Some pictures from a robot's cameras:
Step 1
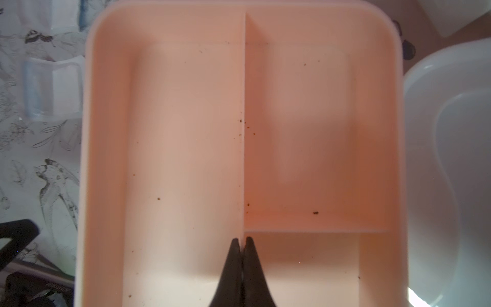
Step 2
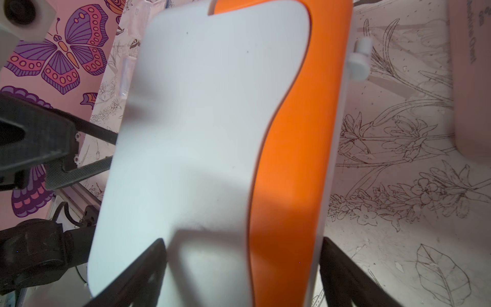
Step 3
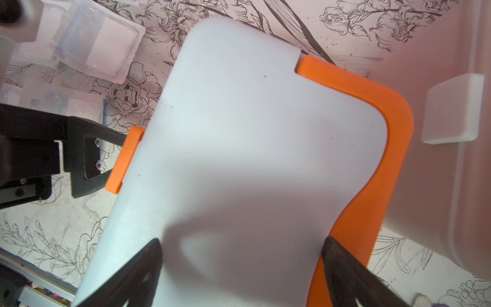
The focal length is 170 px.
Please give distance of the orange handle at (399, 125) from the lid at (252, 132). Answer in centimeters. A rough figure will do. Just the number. 9
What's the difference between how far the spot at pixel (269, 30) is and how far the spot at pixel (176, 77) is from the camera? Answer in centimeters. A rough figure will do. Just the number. 16
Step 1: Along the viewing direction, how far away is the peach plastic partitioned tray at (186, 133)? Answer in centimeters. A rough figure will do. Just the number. 10
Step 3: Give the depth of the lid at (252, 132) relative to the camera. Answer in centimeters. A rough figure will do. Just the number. 10
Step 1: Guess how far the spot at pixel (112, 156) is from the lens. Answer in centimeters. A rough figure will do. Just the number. 9
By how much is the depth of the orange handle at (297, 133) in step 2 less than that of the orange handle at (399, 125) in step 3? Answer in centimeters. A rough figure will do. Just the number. 3
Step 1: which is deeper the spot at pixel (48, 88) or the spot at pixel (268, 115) spot at pixel (48, 88)
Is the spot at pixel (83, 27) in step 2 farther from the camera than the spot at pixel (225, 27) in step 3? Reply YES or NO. YES
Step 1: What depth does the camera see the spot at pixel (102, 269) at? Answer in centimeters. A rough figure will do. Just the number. 9
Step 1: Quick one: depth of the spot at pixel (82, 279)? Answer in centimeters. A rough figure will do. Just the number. 8
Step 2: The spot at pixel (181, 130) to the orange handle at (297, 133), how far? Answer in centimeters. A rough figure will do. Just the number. 6
